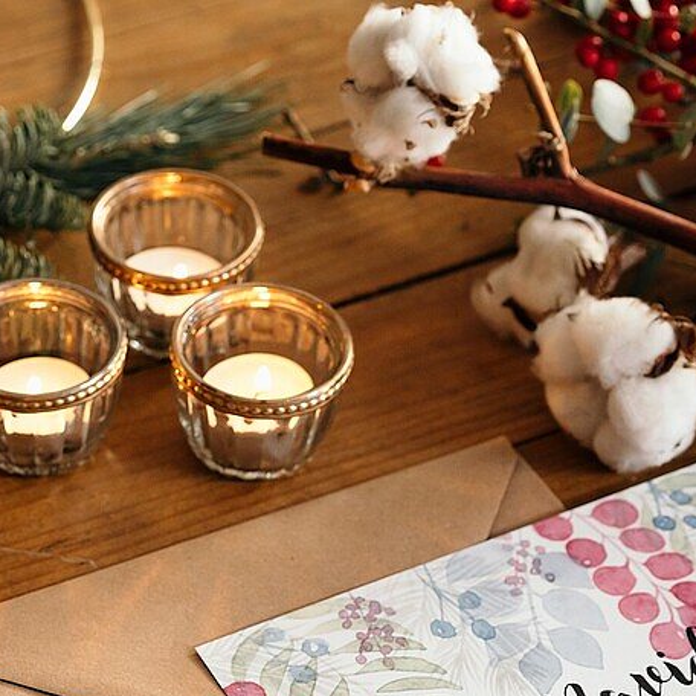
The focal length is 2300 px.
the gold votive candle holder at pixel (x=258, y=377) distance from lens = 751 mm
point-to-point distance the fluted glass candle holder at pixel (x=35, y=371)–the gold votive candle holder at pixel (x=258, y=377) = 73 mm
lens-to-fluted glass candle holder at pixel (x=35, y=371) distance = 756 mm
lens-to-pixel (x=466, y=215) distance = 840 mm
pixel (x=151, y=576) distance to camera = 724 mm
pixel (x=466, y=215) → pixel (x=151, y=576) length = 209 mm
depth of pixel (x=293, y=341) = 761 mm
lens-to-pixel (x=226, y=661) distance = 701 mm
